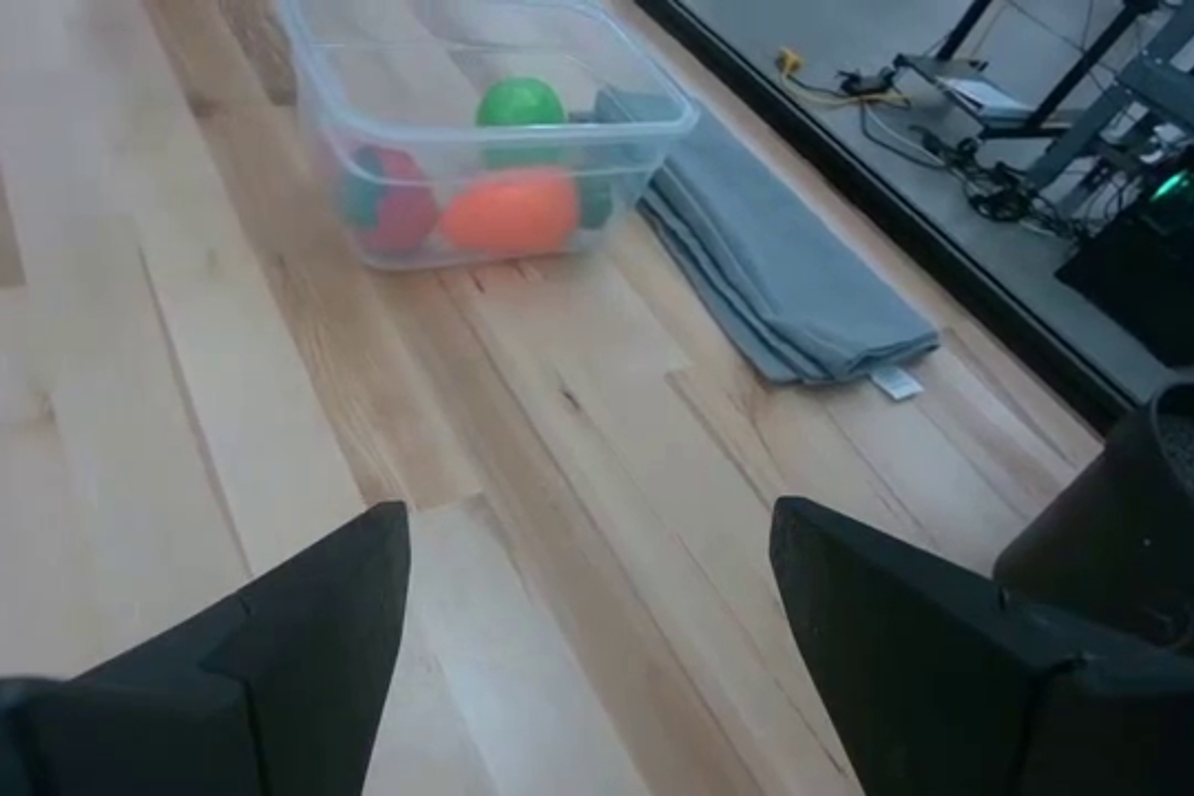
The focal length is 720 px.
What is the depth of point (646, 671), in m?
0.248
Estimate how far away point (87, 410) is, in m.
0.253
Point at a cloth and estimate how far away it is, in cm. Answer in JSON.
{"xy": [814, 319], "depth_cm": 37.9}
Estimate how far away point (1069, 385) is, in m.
0.423
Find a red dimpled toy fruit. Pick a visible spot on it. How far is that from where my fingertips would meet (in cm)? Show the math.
Where the fingertips would meet: at (594, 527), depth ≈ 10.9 cm
Red dimpled toy fruit: at (385, 200), depth ≈ 29.7 cm
Forward = object depth - fingertip depth = 29.7 - 10.9 = 18.8 cm
Right of the fingertips ≈ -6.8 cm
Down from the fingertips ≈ -10.3 cm
Distance = √(forward² + right² + down²) = √(18.8² + (-6.8)² + (-10.3)²) = 22.5 cm
